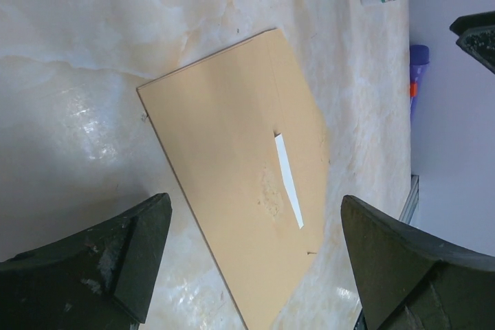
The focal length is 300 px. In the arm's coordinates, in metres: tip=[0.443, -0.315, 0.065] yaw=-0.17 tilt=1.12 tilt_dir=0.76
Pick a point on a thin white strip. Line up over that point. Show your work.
Thin white strip: at (282, 154)
Where the gripper would land: (195, 194)
Offset right in the image ≈ 0.092 m
Offset up in the image ≈ 0.022 m
Image right, in the arm's axes = (cos(yaw), sin(yaw)) = (cos(-0.17), sin(-0.17)) = (0.986, -0.169)
Image up, in the arm's axes = (-sin(yaw), cos(yaw)) = (0.169, 0.986)
Move = offset right × image right + offset up × image up = 0.092 × (0.986, -0.169) + 0.022 × (0.169, 0.986) = (0.094, 0.006) m
New position = tip + move = (0.443, -0.315) + (0.094, 0.006) = (0.537, -0.309) m
Distance to move = √(0.094² + 0.006²) = 0.094 m
Already lined up (within 0.02 m)? 0.094 ≥ 0.02, so no
